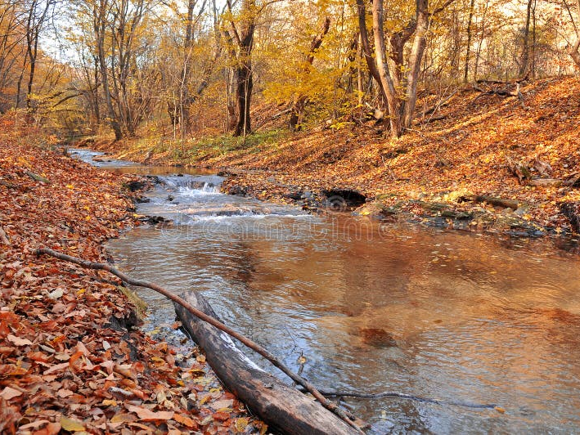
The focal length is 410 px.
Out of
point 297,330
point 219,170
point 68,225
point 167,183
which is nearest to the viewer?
point 297,330

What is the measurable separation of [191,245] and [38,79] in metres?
45.1

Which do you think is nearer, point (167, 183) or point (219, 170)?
point (167, 183)

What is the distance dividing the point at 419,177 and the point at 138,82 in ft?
98.3

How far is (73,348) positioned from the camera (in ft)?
10.8

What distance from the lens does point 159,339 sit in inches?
186

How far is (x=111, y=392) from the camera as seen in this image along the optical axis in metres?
2.87

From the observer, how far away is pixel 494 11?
22.3 metres

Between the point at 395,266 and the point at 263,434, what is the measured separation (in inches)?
215

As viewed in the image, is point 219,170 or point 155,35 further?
point 155,35

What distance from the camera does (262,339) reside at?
5019 millimetres

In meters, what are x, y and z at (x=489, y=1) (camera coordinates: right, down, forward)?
(10.55, -11.44, 21.61)

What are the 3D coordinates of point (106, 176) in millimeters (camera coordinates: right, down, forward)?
(-7556, -1703, 16636)

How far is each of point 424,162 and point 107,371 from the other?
608 inches

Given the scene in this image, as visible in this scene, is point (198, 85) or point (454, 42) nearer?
point (454, 42)

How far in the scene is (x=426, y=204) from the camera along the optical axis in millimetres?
12698

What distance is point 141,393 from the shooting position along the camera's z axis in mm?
2988

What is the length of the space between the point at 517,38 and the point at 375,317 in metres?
26.1

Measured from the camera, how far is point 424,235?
421 inches

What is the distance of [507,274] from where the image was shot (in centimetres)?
767

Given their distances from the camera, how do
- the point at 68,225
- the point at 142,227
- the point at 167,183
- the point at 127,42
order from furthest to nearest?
1. the point at 127,42
2. the point at 167,183
3. the point at 142,227
4. the point at 68,225

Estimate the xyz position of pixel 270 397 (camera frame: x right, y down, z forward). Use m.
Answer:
(-0.16, 1.48, 3.34)

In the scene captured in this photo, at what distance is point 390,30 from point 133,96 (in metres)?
28.8
